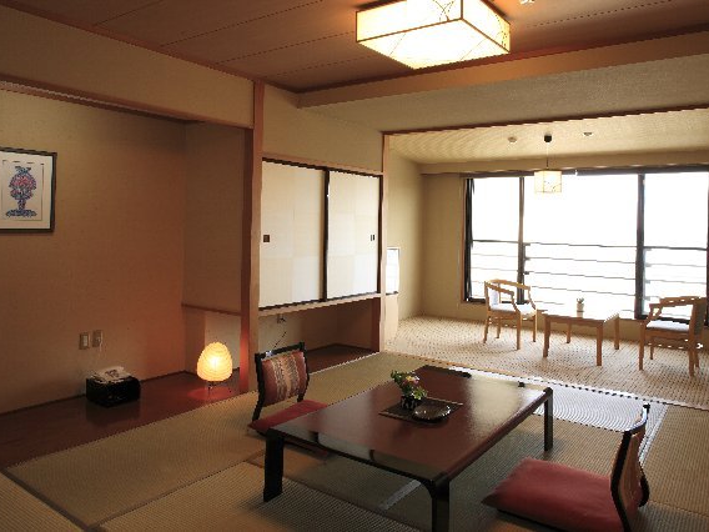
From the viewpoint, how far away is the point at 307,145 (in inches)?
205

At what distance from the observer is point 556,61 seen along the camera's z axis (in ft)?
12.1

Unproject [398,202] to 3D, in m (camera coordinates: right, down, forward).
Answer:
(0.64, -0.91, 8.42)

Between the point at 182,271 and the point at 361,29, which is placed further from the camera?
the point at 182,271

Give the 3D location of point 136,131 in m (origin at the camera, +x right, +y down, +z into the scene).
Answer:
(-1.81, -1.11, 4.83)

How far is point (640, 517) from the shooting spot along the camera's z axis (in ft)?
9.29

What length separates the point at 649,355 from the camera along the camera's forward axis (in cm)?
652

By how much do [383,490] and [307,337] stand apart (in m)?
3.36

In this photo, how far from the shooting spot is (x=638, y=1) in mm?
3035

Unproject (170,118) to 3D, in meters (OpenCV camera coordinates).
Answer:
(-1.58, -1.27, 5.01)

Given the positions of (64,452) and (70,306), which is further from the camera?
(70,306)

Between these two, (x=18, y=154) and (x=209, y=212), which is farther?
(x=209, y=212)

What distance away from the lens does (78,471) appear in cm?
318

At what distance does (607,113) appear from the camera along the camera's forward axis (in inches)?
190

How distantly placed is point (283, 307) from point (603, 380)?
2.99 metres

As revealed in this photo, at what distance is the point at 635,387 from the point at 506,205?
13.0 feet

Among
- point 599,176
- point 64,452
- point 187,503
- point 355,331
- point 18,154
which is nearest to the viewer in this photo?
point 187,503

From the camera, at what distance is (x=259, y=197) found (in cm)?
468

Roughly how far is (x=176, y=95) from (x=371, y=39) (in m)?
1.67

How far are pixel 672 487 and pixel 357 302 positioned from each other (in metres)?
3.81

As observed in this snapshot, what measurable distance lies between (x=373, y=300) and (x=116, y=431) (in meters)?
3.20

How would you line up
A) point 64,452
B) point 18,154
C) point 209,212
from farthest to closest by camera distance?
point 209,212, point 18,154, point 64,452

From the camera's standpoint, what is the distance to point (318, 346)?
646cm
